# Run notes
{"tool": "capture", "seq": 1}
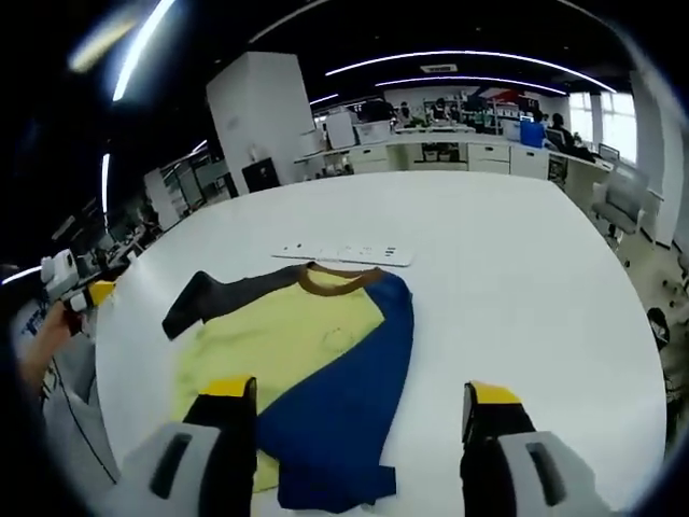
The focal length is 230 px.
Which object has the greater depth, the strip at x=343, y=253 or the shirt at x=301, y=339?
It's the strip.

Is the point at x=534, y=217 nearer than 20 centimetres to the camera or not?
No

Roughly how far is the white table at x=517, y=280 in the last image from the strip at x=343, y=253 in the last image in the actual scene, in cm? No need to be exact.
The distance is about 29 centimetres.

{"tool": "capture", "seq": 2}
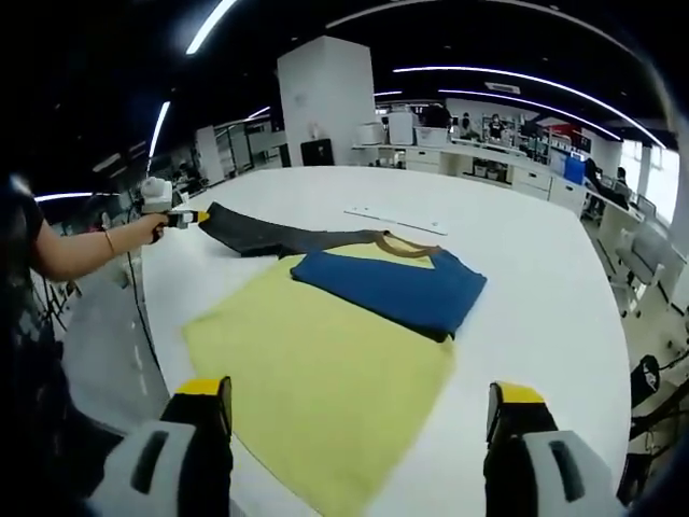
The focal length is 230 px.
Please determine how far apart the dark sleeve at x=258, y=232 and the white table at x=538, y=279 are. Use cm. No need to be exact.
About 61 centimetres apart.

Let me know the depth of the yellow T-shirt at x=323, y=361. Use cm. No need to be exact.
Estimated at 25 centimetres.

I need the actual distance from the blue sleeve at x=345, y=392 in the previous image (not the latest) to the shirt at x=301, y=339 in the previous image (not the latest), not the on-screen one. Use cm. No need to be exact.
Close to 11 centimetres.

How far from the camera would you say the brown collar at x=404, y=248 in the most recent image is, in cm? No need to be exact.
Approximately 43 centimetres.

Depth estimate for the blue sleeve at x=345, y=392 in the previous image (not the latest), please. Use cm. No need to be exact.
17 centimetres or so.

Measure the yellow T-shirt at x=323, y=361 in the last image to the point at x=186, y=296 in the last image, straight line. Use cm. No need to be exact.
I'd say 35 centimetres.

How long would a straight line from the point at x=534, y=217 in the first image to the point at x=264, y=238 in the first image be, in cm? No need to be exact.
Just about 66 centimetres.

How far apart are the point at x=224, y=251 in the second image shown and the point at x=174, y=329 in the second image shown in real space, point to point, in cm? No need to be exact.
Close to 26 centimetres.

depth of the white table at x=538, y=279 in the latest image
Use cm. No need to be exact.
It's 32 centimetres away.

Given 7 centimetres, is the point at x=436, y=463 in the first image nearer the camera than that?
No

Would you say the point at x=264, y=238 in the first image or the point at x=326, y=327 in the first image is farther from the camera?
The point at x=264, y=238 in the first image.

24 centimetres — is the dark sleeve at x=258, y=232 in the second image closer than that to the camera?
No

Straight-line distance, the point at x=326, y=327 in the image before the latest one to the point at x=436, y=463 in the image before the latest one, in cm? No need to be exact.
My estimate is 19 centimetres.

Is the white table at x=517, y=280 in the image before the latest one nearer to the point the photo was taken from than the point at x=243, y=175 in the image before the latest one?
Yes

